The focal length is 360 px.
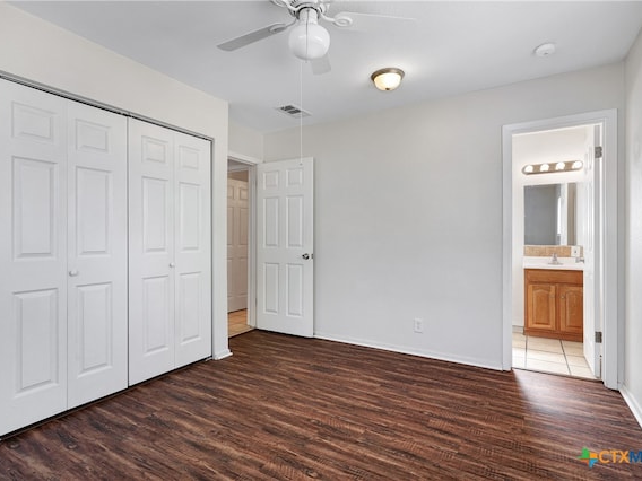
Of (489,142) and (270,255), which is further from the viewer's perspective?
(270,255)

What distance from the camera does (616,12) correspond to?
6.99ft

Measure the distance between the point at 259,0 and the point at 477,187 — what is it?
7.59ft

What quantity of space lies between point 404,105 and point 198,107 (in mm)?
1959

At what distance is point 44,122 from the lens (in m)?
2.18

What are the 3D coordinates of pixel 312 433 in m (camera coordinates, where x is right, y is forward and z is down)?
(-0.05, 2.11, 1.13)

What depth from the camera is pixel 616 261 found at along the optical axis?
273cm

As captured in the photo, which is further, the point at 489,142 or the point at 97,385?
the point at 489,142

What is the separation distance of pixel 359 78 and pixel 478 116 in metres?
1.14

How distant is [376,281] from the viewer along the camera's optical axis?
3.76m

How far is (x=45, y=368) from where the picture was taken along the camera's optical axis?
2.18 metres

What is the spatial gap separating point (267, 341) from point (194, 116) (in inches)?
95.4

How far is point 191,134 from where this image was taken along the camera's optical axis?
317 cm

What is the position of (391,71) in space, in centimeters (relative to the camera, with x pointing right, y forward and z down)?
(54, 278, -130)

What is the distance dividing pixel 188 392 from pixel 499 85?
355 centimetres

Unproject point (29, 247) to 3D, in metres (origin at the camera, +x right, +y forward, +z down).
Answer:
(-1.74, 2.11, 0.04)

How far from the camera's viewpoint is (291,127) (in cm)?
426

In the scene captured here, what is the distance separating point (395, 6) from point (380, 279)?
95.7 inches

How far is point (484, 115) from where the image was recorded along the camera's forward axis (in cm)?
322

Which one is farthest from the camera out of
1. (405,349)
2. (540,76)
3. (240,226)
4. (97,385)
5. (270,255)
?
(240,226)

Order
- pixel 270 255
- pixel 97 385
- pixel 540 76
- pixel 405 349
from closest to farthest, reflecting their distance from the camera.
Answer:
pixel 97 385, pixel 540 76, pixel 405 349, pixel 270 255

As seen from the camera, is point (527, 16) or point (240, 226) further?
point (240, 226)

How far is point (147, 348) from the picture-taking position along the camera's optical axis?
2817 mm
